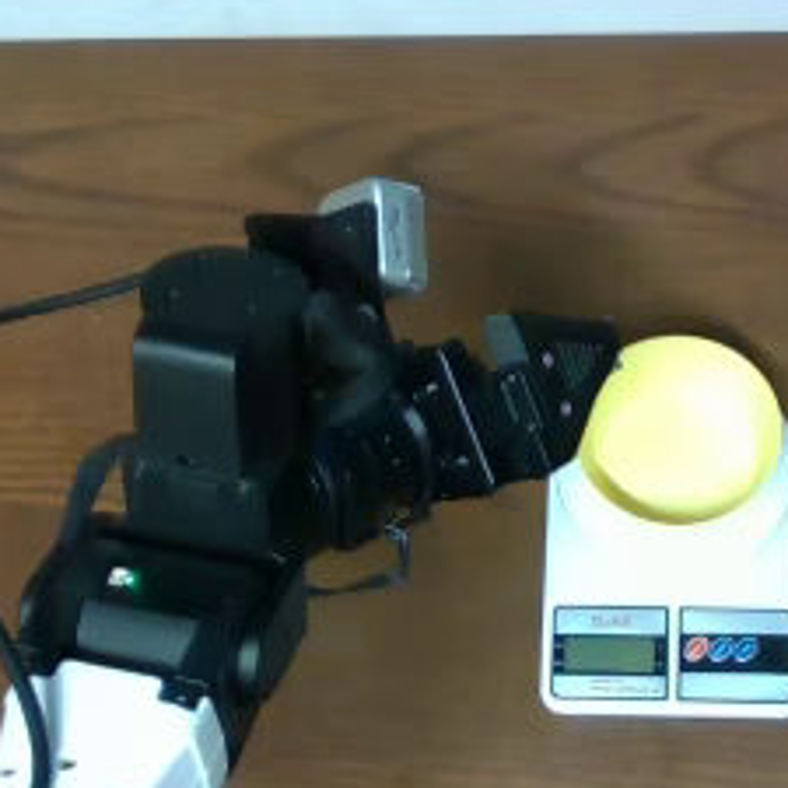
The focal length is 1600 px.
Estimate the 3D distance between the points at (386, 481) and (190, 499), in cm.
9.5
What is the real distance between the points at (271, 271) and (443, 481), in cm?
12.6
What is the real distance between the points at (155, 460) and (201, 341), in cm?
5.0
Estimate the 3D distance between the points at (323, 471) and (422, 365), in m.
0.060
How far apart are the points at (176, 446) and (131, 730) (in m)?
0.103
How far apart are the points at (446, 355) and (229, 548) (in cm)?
11.8
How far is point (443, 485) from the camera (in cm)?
65.8
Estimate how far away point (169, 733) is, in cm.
50.5
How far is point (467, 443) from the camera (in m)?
0.635
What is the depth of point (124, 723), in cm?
50.5
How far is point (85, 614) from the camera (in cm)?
53.0
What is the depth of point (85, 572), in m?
0.541
